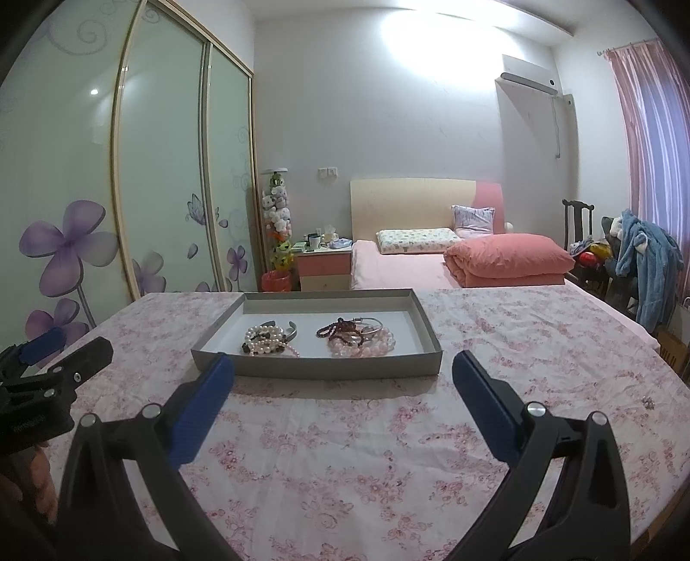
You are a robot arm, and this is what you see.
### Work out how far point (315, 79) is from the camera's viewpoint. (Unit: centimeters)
193.8 centimeters

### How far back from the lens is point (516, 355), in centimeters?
30.2 centimeters

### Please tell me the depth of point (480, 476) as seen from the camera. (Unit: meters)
0.155 meters

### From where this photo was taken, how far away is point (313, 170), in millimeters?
2233 millimeters

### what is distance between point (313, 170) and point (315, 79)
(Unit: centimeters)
93.9 centimeters

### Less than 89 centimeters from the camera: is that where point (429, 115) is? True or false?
false

